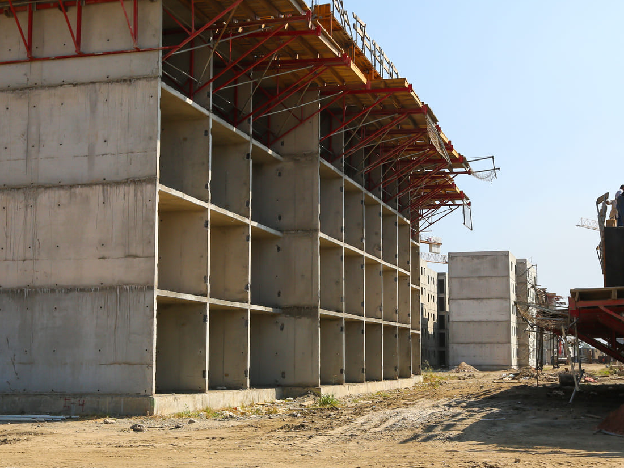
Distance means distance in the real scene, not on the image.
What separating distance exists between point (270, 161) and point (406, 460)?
18.5 metres

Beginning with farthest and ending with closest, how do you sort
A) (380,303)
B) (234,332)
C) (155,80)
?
(380,303) → (234,332) → (155,80)

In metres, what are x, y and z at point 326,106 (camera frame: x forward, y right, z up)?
(30.83, 0.53, 4.62)

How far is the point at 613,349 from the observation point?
27.6 m

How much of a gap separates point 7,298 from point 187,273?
459cm

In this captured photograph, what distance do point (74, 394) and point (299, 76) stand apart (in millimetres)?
13370

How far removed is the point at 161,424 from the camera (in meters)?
18.1

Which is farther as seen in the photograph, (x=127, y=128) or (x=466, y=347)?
(x=466, y=347)

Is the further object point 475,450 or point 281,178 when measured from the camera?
point 281,178

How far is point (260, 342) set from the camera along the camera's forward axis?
29.5 metres

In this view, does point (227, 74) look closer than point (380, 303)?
Yes

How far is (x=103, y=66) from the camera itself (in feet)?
69.9

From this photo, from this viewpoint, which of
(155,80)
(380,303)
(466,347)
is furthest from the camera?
(466,347)

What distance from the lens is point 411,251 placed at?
47.0 meters

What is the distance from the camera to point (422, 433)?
55.1ft

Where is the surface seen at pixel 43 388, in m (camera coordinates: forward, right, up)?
(20.38, -6.41, -3.71)

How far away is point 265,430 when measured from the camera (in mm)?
17826

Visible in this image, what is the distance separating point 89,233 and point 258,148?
8540 mm

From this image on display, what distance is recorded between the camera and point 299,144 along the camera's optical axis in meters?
30.1

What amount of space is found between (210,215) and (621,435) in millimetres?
12562

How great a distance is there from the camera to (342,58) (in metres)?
26.4

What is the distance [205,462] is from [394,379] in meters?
28.0

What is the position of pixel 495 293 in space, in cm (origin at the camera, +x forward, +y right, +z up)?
(7837, 1716, -557)
